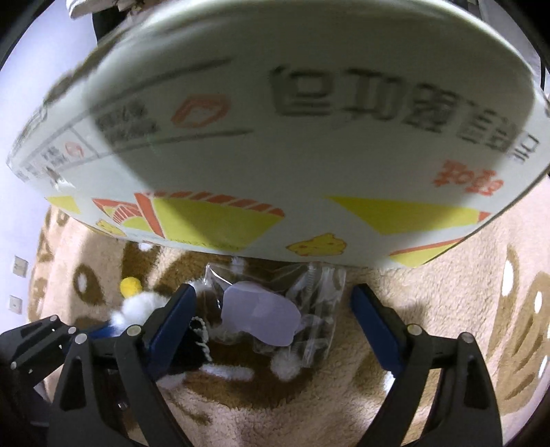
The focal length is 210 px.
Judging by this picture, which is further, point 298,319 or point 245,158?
point 298,319

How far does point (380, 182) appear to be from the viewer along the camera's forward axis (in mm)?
40

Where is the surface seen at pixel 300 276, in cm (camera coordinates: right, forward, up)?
(1.4, 10.7, -2.5)

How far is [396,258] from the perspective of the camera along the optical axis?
0.086 m

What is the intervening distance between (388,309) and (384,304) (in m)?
0.023

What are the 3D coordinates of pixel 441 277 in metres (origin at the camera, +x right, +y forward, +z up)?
(0.105, 0.099, -0.031)

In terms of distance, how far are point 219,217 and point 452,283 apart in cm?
14.0

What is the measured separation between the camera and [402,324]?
2.79 inches

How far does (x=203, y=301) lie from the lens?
11.6cm

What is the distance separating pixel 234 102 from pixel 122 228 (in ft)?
0.355

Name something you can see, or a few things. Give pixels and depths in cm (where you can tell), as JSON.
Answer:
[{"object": "toy", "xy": [138, 306], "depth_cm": 9.8}, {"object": "white cord", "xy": [205, 334]}, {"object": "clear plastic bag", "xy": [309, 309]}, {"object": "printed cardboard box", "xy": [275, 138], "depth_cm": 3.3}]

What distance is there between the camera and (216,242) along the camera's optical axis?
3.70 inches

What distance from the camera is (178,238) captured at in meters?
0.097

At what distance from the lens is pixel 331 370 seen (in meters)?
0.093

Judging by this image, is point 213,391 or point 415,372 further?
point 213,391

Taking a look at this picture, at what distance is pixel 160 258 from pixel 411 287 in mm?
159

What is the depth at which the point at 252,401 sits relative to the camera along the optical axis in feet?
0.299
